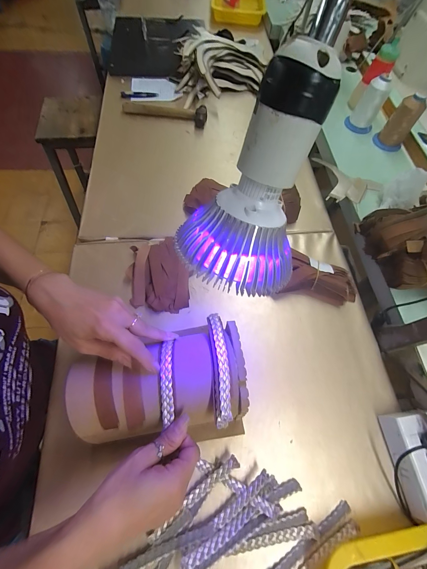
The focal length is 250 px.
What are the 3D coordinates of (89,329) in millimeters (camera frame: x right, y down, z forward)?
(-128, 46, 259)

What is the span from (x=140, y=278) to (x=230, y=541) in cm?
37.7

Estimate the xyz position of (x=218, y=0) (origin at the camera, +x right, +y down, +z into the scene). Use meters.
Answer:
(0.018, -1.004, 0.884)

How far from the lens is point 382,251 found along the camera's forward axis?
0.435 metres

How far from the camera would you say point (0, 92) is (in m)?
1.328

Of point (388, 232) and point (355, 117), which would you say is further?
point (355, 117)

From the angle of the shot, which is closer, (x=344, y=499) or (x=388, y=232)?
(x=344, y=499)

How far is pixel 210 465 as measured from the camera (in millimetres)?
342

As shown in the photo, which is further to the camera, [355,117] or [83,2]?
[83,2]

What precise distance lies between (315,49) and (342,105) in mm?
790

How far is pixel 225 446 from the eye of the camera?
355mm

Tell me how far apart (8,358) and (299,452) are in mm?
384

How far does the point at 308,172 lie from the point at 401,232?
0.245 m

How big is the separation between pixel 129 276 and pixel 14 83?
171.9 centimetres

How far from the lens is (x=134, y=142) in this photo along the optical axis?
66.9 cm

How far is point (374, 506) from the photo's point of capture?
0.336 metres

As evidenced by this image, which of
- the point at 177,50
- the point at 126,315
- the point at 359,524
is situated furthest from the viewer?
the point at 177,50

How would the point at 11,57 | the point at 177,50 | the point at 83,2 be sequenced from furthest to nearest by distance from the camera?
the point at 11,57, the point at 83,2, the point at 177,50

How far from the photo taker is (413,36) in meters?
0.644

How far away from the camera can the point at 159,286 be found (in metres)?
0.419

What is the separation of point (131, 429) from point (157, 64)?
95.0 cm

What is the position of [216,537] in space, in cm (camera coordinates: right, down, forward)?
(0.4, 30.3, 29.9)

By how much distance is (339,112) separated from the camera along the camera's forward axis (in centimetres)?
70.3
